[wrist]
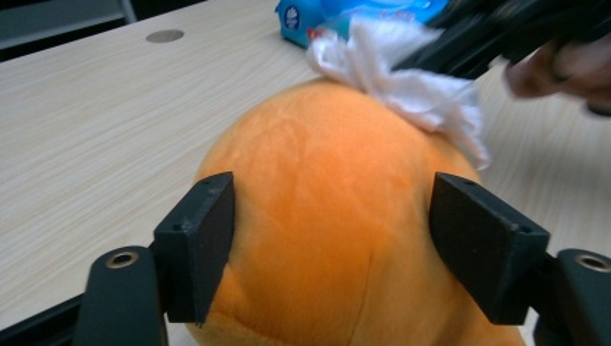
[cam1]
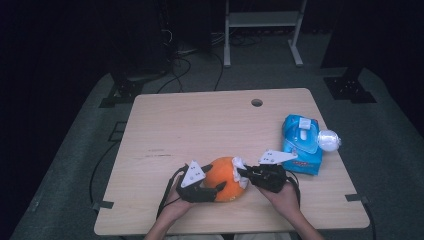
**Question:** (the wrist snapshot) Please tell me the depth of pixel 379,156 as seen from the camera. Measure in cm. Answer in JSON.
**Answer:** {"answer_cm": 9.0}

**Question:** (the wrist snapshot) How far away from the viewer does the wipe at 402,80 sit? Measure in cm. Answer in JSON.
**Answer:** {"answer_cm": 11.5}

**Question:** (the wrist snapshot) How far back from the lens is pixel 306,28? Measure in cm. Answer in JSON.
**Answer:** {"answer_cm": 35.5}

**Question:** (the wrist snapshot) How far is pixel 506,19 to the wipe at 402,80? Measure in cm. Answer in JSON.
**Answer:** {"answer_cm": 4.2}

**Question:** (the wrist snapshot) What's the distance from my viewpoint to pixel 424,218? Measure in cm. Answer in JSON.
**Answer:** {"answer_cm": 9.1}

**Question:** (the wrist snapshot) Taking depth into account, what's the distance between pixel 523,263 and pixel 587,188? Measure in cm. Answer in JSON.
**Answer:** {"answer_cm": 21.0}

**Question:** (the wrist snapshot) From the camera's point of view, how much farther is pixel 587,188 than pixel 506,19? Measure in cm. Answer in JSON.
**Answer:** {"answer_cm": 10.1}

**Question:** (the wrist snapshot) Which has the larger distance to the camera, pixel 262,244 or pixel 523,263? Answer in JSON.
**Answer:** {"answer": "pixel 262,244"}

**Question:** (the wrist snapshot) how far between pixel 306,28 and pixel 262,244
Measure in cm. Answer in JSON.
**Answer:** {"answer_cm": 32.5}

